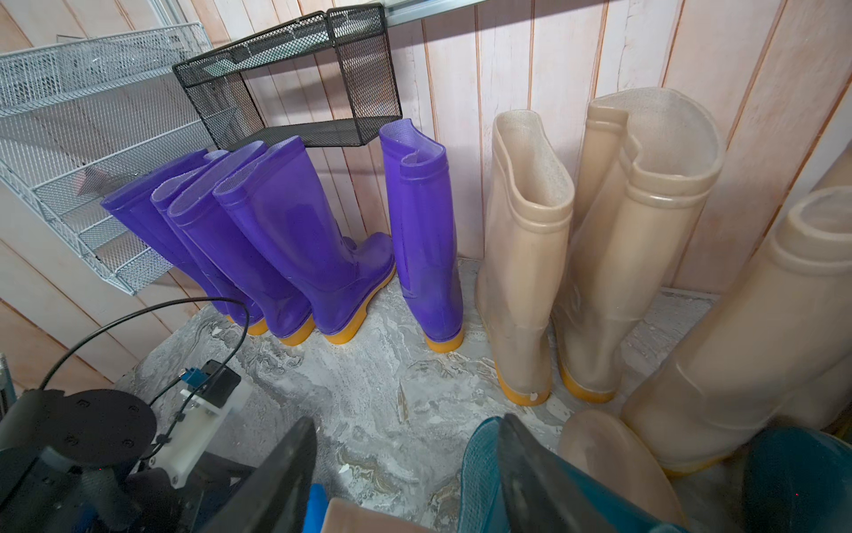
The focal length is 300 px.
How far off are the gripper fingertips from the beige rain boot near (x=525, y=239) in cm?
14.3
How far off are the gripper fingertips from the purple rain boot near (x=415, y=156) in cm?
23.4
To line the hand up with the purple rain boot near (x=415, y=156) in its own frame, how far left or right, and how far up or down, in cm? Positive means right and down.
0.3, -4.6
